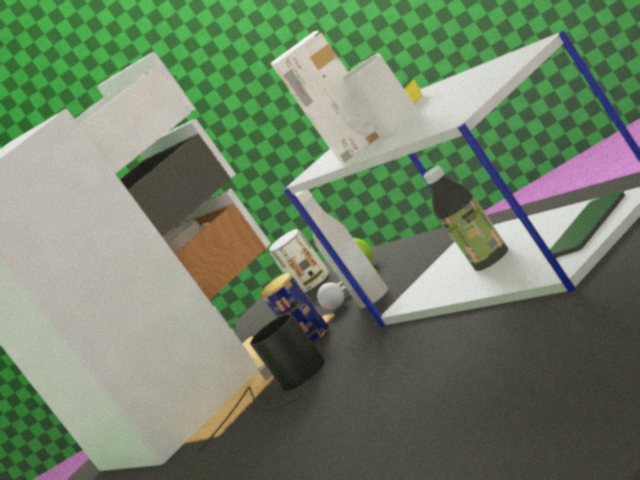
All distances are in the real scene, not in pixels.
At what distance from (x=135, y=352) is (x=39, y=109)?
337.4cm

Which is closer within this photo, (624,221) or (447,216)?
(624,221)

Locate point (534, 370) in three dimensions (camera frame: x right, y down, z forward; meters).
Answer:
(0.274, 0.167, 1.898)

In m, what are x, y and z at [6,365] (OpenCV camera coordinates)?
(-1.301, 0.521, 6.166)

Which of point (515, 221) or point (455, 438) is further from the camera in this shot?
point (515, 221)

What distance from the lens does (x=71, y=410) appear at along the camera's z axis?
2652 millimetres

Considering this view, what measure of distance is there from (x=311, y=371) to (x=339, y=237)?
25.9 centimetres

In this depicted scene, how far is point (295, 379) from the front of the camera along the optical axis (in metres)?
2.445

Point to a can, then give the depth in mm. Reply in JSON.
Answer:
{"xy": [295, 304], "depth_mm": 2576}

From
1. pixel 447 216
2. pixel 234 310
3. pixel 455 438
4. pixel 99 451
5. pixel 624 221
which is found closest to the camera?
pixel 455 438

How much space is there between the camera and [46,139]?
2518 millimetres

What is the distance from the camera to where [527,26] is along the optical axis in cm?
537.2

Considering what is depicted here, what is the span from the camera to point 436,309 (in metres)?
2.318

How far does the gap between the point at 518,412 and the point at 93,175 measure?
1024mm

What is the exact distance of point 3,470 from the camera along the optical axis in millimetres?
6347

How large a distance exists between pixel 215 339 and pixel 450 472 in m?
0.916

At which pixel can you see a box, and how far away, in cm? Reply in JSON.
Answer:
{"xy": [323, 94], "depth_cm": 225.3}

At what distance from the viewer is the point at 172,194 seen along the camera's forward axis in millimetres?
2654

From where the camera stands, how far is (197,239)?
266.6 cm
